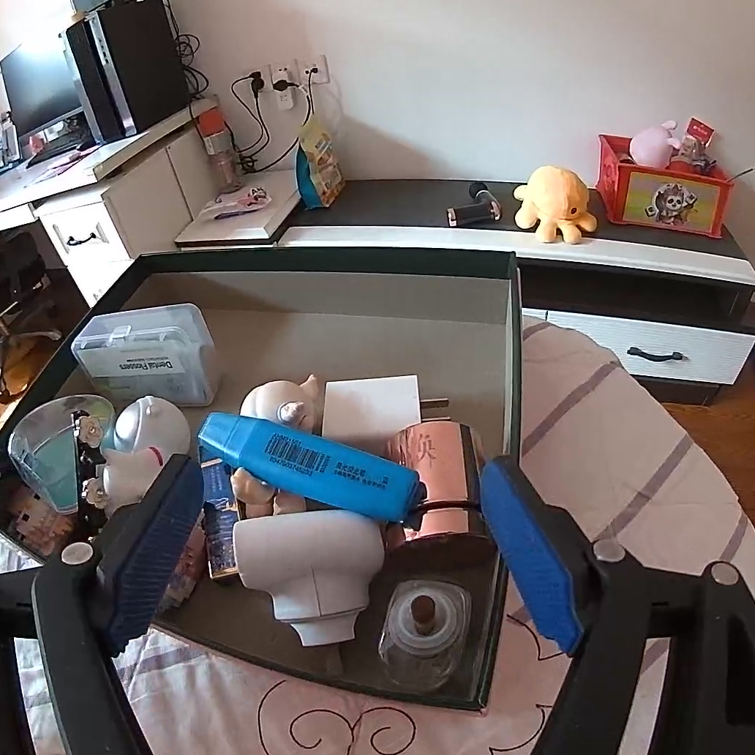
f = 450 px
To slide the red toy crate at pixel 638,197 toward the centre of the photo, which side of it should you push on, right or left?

right

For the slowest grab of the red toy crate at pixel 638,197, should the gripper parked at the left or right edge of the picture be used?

left

